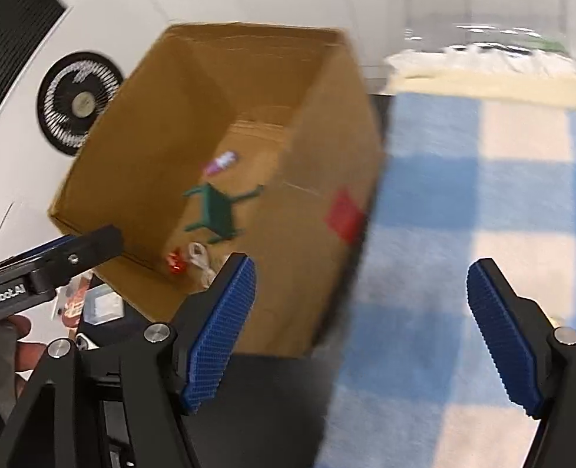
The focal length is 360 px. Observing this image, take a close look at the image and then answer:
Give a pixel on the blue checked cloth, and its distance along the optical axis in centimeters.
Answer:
(505, 241), 36.5 centimeters

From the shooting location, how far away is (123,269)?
1.275 ft

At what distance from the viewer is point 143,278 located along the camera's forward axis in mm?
411

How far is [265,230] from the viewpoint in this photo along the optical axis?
26.6cm

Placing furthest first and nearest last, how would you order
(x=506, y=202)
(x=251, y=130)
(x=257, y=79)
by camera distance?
(x=251, y=130)
(x=257, y=79)
(x=506, y=202)

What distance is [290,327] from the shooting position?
1.176 feet

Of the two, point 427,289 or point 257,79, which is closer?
point 427,289

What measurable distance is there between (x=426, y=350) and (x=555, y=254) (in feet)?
0.61

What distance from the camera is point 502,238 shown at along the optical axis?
1.207 feet

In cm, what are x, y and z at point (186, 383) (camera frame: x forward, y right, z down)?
(8.1, -2.6, 3.7)

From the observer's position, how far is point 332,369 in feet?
1.32

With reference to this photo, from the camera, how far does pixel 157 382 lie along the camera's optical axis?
76 millimetres

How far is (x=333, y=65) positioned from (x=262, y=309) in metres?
0.21

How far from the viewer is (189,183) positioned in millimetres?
543

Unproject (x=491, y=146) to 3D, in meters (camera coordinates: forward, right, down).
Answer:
(0.405, 0.261, -0.107)

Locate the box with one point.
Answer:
[300,194]

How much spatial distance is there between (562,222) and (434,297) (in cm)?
18.0

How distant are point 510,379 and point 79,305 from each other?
84.3 centimetres

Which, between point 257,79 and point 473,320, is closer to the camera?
point 473,320
